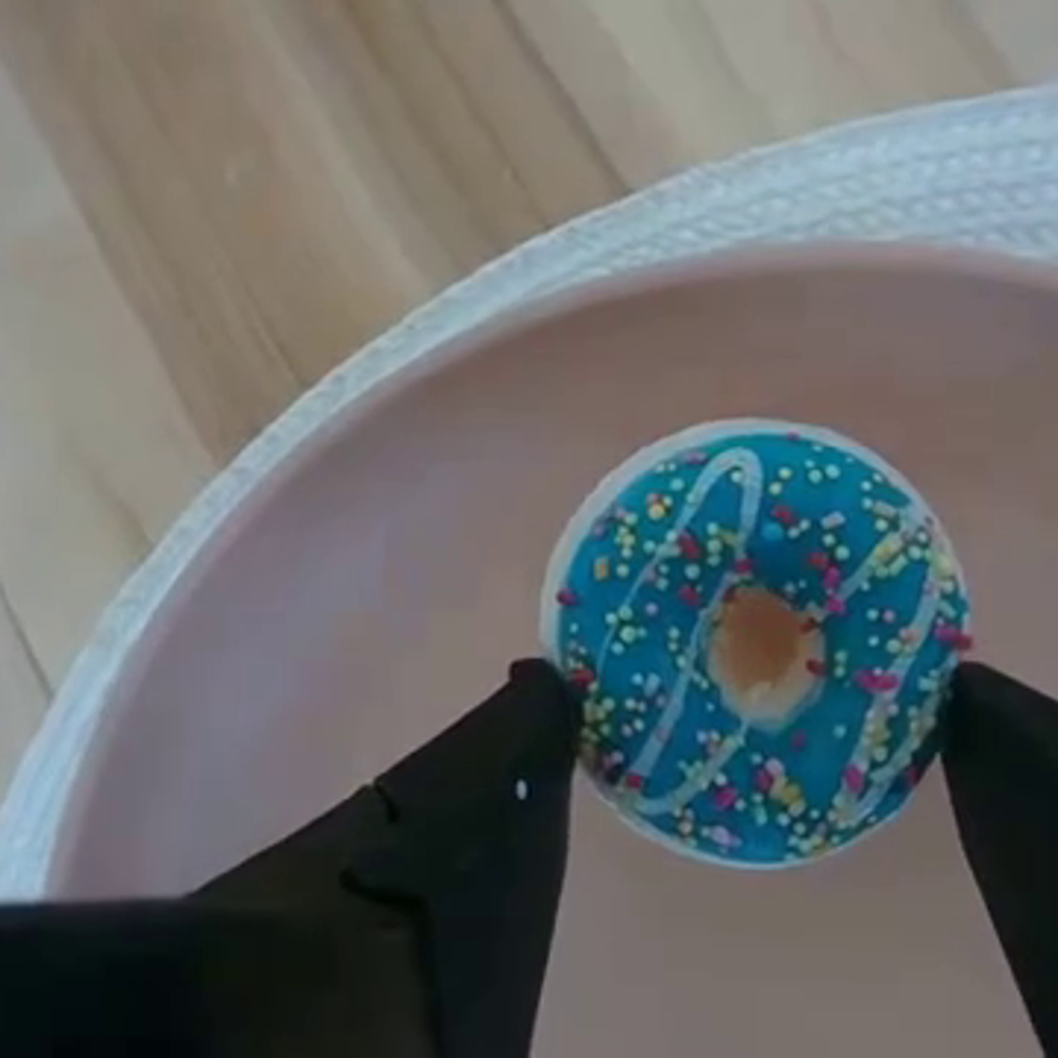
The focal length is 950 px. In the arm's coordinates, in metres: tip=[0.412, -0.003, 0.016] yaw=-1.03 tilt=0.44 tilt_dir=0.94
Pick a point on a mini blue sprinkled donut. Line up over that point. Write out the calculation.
Mini blue sprinkled donut: pixel (753, 645)
Spot straight below the gripper: (749, 701)
Error right in the image: about 0.001 m
Error up in the image: about 0.008 m
Image right, in the arm's axes = (cos(yaw), sin(yaw)) = (cos(-1.03), sin(-1.03)) = (0.515, -0.857)
Image up, in the arm's axes = (-sin(yaw), cos(yaw)) = (0.857, 0.515)
Move = error right * image right + error up * image up = 0.001 * (0.515, -0.857) + 0.008 * (0.857, 0.515) = (0.007, 0.003) m
Goal = tip + move = (0.412, -0.003) + (0.007, 0.003) = (0.419, 0.000) m
Distance to move = sqrt(0.007^2 + 0.003^2) = 0.008 m
Lined up before moving (within 0.02 m)? 0.008 < 0.02, so yes
